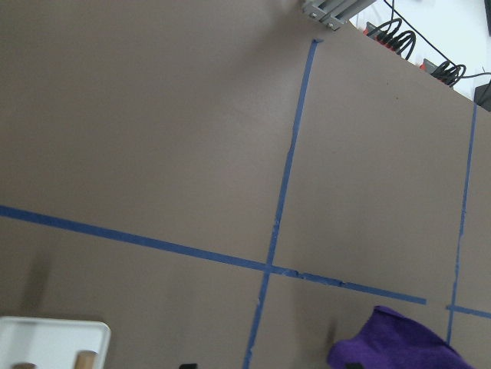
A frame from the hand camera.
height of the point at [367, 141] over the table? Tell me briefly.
Its height is 0 millimetres.

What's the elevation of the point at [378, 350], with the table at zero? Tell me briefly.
Its height is 29 millimetres.

